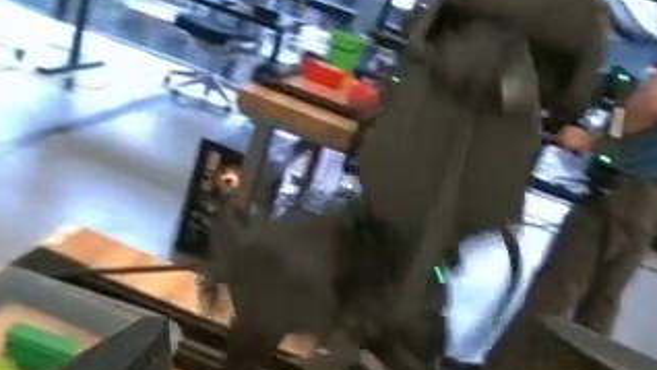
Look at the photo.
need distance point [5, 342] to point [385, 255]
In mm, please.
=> About 395 mm
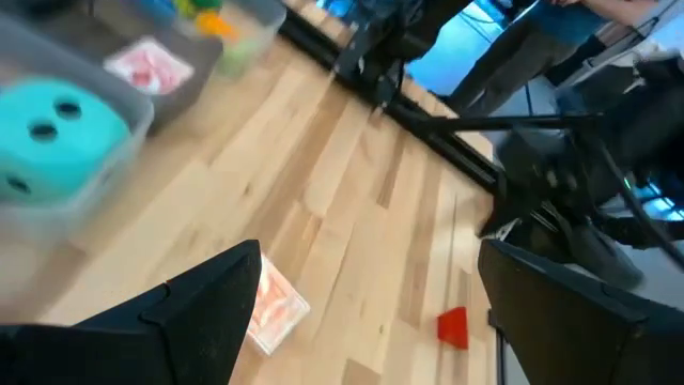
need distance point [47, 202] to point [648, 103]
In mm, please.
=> About 472 mm
